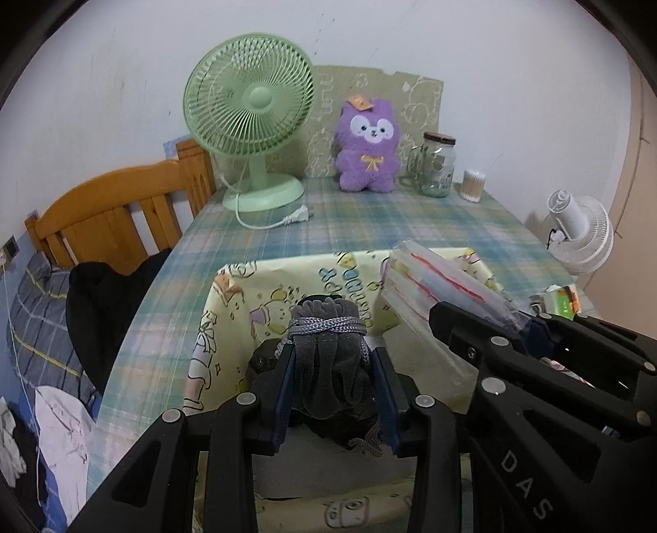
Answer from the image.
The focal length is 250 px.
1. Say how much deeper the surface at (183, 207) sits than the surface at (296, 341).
17.9 inches
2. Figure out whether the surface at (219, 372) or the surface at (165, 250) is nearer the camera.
The surface at (219, 372)
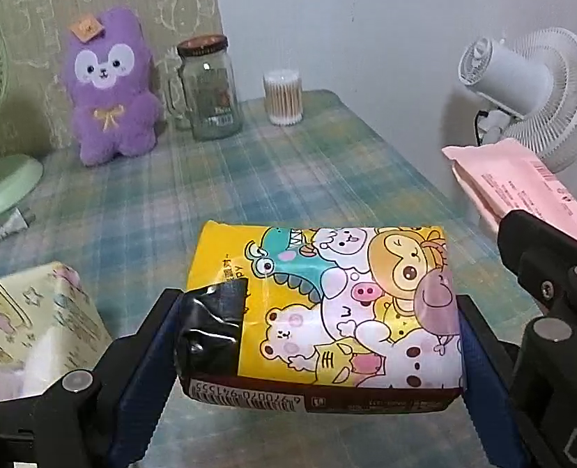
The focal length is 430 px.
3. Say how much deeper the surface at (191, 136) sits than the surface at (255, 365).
20.5 inches
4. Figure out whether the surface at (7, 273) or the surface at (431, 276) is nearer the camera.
The surface at (431, 276)
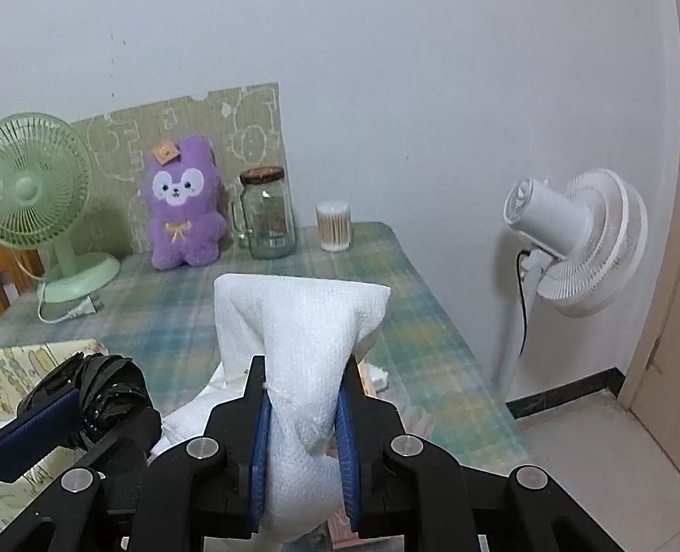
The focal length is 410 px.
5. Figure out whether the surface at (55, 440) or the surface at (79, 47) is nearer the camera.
The surface at (55, 440)
